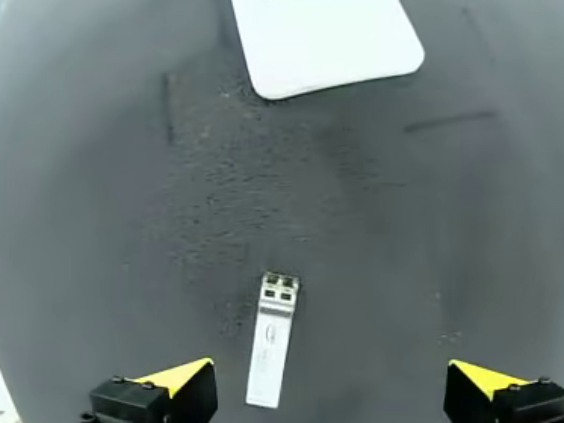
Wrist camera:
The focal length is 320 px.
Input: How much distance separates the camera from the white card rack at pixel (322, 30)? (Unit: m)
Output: About 0.133 m.
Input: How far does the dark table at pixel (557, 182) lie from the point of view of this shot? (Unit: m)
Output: About 0.121 m.
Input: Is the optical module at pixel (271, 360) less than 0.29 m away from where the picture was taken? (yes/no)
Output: Yes.
